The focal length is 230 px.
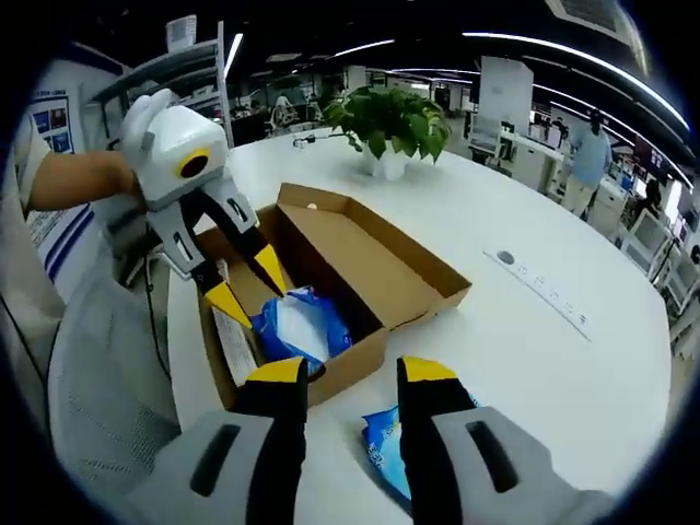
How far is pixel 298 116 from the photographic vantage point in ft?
16.165

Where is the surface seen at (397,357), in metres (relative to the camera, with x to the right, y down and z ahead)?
(0.056, 0.118, 0.256)

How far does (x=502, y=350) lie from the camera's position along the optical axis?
243 mm

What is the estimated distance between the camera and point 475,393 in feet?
0.677

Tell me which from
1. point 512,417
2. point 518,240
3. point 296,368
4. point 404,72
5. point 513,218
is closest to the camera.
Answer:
point 296,368

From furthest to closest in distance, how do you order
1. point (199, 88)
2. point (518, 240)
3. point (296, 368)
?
point (199, 88)
point (518, 240)
point (296, 368)

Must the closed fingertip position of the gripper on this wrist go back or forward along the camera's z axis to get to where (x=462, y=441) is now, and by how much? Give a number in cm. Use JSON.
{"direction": "back", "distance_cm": 8.7}

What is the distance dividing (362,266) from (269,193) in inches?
18.90

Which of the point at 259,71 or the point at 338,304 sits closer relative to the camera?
the point at 338,304

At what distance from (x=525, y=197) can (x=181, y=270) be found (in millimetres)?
908

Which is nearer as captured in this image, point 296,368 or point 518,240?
point 296,368

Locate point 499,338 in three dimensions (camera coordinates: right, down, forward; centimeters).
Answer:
(20.5, 11.1, 25.7)

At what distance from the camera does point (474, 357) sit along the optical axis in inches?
9.58

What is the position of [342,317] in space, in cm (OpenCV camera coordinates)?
(-0.9, 6.5, 24.8)

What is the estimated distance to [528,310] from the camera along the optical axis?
28.6 centimetres

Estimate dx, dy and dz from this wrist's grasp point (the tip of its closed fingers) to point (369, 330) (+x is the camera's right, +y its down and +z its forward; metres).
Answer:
(0.006, 0.013, 0.083)

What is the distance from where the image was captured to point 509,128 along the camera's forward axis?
282.4 cm

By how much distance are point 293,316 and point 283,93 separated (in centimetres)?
657.1

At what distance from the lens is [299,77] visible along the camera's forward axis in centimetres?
467.3

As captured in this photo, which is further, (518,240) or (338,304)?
(518,240)

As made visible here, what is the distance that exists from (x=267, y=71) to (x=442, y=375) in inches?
272.94

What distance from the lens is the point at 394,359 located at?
0.831 ft

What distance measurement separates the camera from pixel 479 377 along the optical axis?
22.0 centimetres

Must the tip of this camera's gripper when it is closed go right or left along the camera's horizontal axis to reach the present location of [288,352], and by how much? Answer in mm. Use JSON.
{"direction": "left", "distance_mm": 71}

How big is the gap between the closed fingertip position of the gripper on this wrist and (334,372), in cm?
7.0

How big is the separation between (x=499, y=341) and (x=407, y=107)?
583 millimetres

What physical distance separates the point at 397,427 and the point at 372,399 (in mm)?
56
